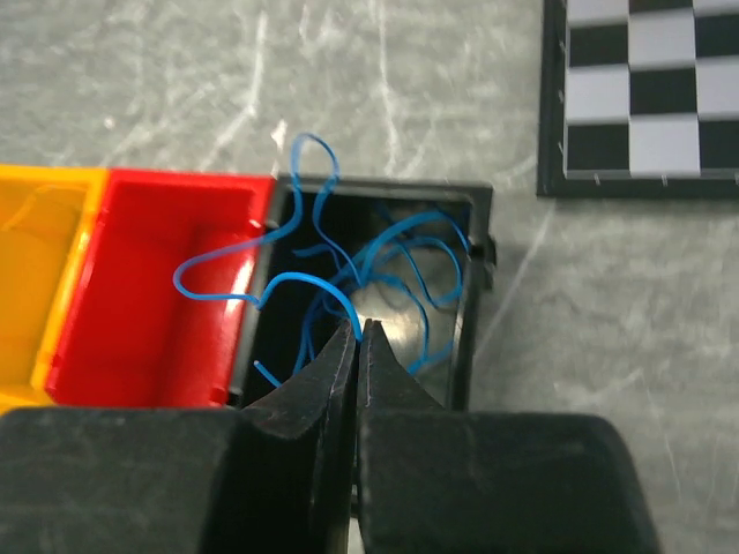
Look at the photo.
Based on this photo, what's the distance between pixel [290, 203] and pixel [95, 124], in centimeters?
28.6 centimetres
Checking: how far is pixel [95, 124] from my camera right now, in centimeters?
41.5 centimetres
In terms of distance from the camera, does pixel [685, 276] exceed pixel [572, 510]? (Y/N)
Y
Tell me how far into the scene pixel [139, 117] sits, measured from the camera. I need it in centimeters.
40.2 centimetres
